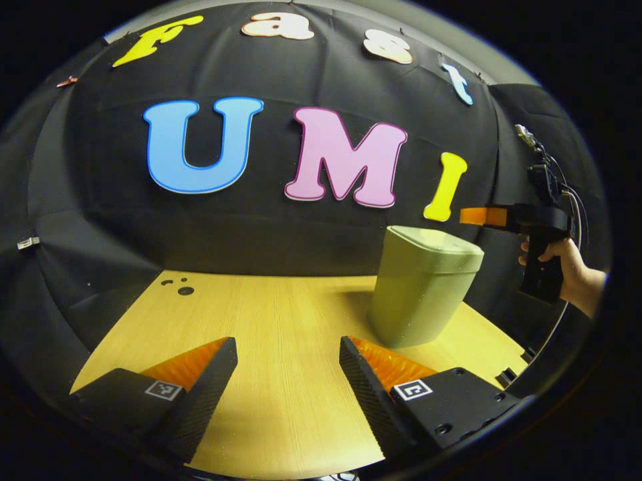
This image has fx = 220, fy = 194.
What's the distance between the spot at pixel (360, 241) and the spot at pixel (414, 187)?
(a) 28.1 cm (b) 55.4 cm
(a)
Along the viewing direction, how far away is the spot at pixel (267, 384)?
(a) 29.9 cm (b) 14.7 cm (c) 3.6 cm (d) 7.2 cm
(a)
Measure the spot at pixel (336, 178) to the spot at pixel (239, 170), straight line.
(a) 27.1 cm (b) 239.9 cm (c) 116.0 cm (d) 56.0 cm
(a)
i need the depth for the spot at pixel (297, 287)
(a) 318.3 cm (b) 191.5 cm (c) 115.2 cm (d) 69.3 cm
(d)
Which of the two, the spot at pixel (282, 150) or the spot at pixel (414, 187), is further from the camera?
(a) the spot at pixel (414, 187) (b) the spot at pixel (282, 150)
(a)
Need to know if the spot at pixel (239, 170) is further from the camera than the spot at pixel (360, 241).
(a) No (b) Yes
(a)
